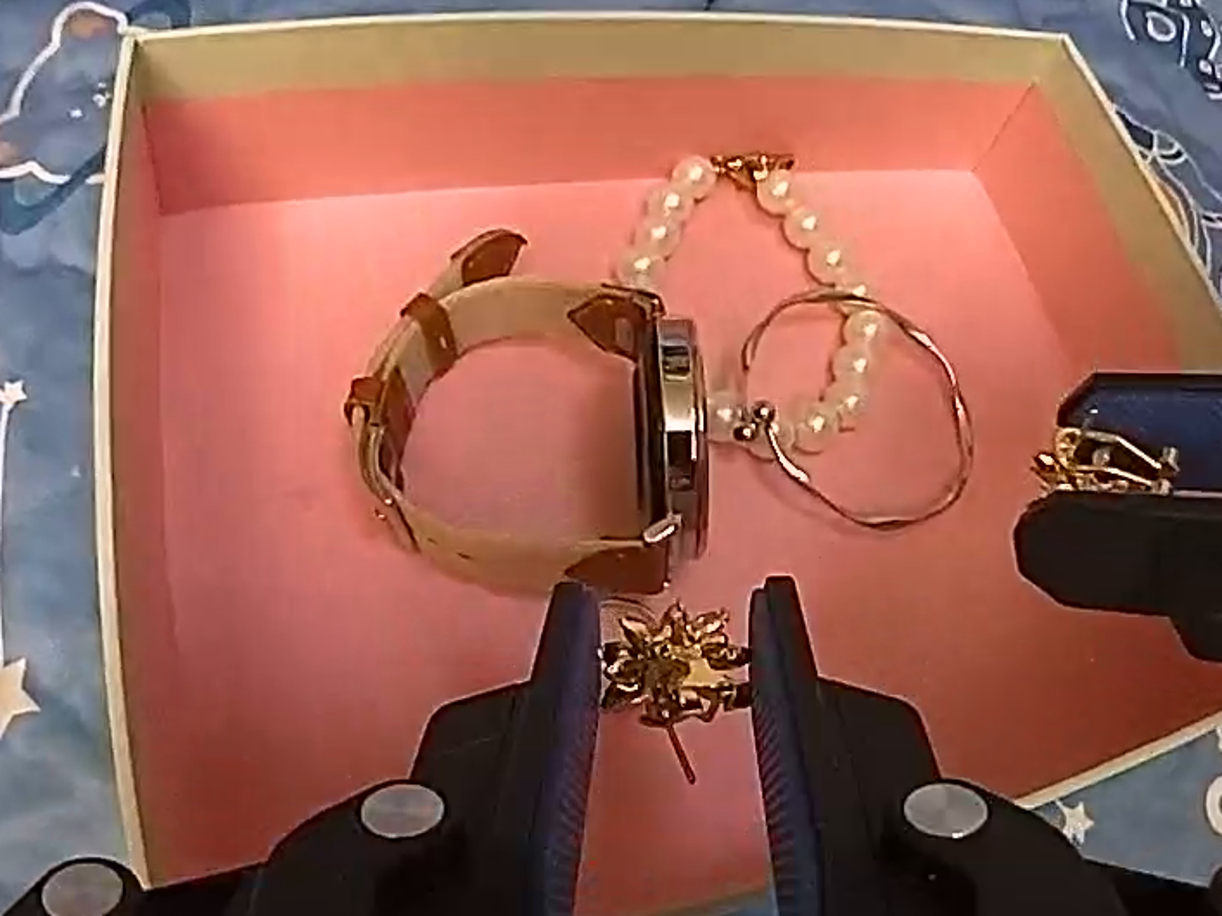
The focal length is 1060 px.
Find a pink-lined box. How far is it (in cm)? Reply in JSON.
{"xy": [294, 177], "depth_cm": 20.1}
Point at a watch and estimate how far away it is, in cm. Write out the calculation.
Pixel: (476, 301)
Edge pixels: (475, 581), (608, 283)
Apparent size = √((608 - 475)² + (581 - 283)²) = 326 px
Physical size ≈ 5.7 cm
Depth = focal length × physical size / apparent size = 1060 × 5.7 / 326 = 18.5 cm
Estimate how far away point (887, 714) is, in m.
0.094
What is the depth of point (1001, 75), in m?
0.233
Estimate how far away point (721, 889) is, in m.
0.157
